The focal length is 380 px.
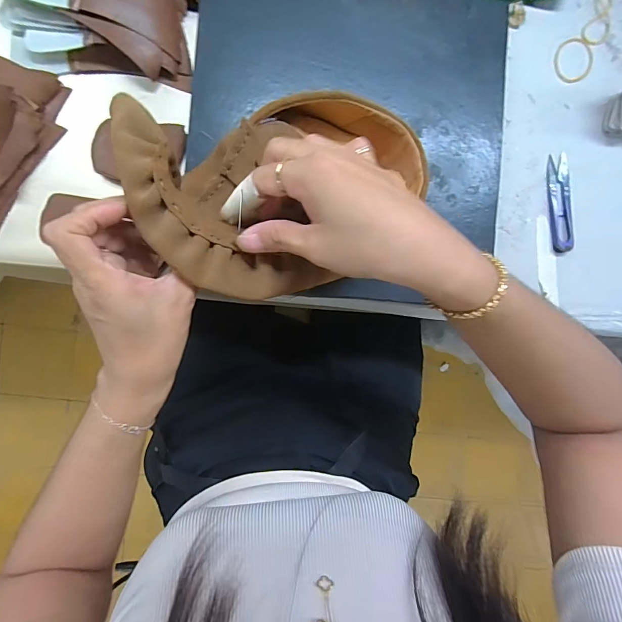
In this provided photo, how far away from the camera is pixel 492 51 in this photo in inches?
14.56

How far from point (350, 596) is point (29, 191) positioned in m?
0.434

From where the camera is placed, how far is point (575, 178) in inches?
15.87

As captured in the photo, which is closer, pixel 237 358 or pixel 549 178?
pixel 549 178

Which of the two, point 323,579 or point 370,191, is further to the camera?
point 323,579

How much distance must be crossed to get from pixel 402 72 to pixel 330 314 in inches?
11.48

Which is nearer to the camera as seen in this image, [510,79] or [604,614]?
[604,614]

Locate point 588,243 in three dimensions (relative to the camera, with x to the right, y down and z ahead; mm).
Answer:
(289, -71, 403)

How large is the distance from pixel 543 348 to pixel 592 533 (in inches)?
4.69

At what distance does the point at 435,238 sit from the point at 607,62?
15.79 inches

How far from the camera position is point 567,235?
0.404 meters

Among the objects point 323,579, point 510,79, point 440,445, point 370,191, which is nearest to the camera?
point 370,191

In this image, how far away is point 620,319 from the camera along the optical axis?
41.1 centimetres

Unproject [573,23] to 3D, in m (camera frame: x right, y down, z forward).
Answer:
(0.275, -0.303, 0.399)

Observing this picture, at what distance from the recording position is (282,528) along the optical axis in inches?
10.17

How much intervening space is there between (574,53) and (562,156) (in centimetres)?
10.9

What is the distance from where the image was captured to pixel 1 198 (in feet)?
1.144

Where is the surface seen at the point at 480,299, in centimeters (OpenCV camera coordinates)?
(9.0, -0.6, 20.5)

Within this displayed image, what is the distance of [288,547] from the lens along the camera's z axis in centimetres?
24.5

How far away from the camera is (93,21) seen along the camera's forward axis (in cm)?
32.3

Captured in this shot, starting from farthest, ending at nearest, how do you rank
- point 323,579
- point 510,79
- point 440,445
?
point 440,445
point 510,79
point 323,579

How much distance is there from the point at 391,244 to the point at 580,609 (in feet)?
0.729

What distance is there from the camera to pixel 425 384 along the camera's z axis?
1.319 metres
